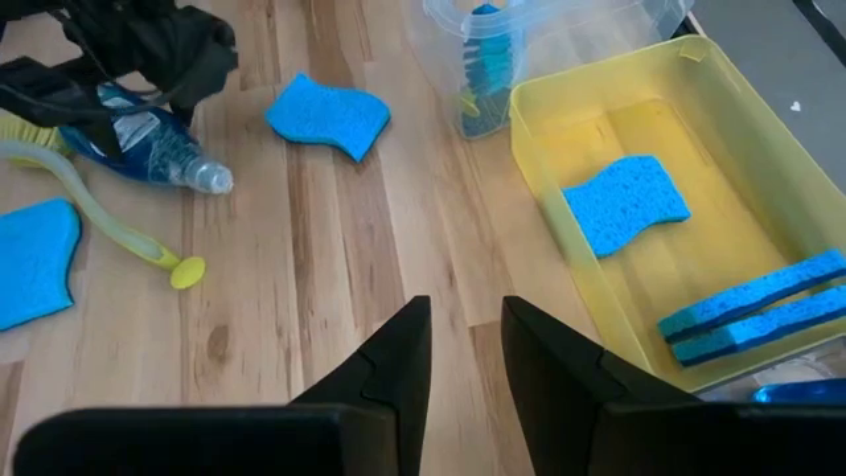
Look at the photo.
1. In an image editor, if I drag the bottle located at (165, 160) horizontally until it overlaps the gripper, which direction, right or left, do I drag?
a) right
b) left
a) right
2. Is pulling the blue sponge located at (319, 114) to the right in the photo a way to move it away from the bottle located at (165, 160)?
a) yes
b) no
a) yes
